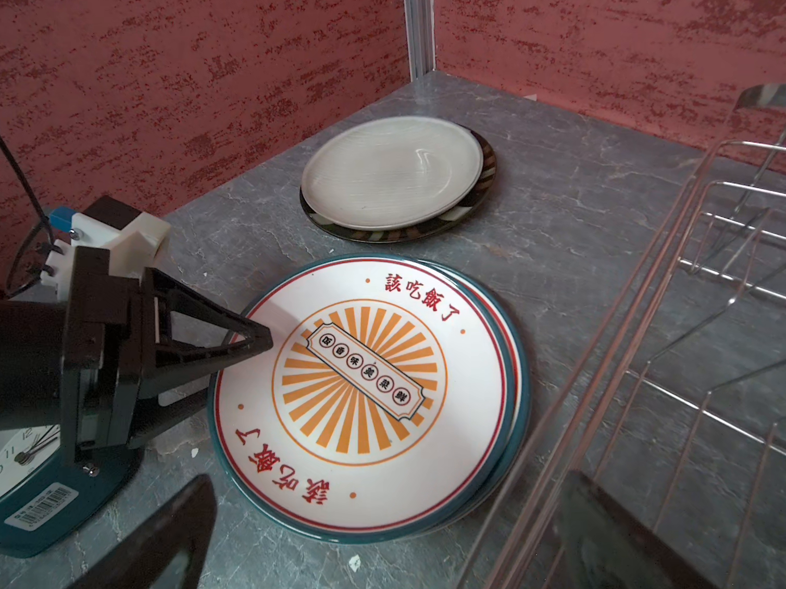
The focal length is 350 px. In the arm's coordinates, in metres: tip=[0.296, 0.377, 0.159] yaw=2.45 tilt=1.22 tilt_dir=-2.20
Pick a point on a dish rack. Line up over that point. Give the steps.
Dish rack: at (691, 412)
Going straight down, the gripper lands at: (423, 573)
Offset right in the picture ≈ 0.179 m
Offset up in the picture ≈ 0.072 m
Picture right, in the arm's axes = (cos(yaw), sin(yaw)) = (cos(2.45), sin(2.45)) = (-0.770, 0.638)
Picture up, in the arm's axes = (-sin(yaw), cos(yaw)) = (-0.638, -0.770)
Move = offset right × picture right + offset up × picture up = 0.179 × (-0.770, 0.638) + 0.072 × (-0.638, -0.770) = (-0.184, 0.059) m
New position = tip + move = (0.296, 0.377) + (-0.184, 0.059) = (0.112, 0.436) m
Distance to move = √((-0.184)² + 0.059²) = 0.193 m
Lined up before the move (within 0.02 m)? 0.193 ≥ 0.02, so no
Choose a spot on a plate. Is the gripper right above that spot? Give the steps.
Plate: at (396, 168)
Going straight down, the gripper lands at: (423, 573)
Offset right in the picture ≈ 0.004 m
Offset up in the picture ≈ 0.362 m
Picture right, in the arm's axes = (cos(yaw), sin(yaw)) = (cos(2.45), sin(2.45)) = (-0.770, 0.638)
Picture up, in the arm's axes = (-sin(yaw), cos(yaw)) = (-0.638, -0.770)
Move = offset right × picture right + offset up × picture up = 0.004 × (-0.770, 0.638) + 0.362 × (-0.638, -0.770) = (-0.234, -0.276) m
New position = tip + move = (0.296, 0.377) + (-0.234, -0.276) = (0.062, 0.101) m
Distance to move = √((-0.234)² + (-0.276)²) = 0.362 m
Lined up (within 0.02 m)? 0.362 ≥ 0.02, so no
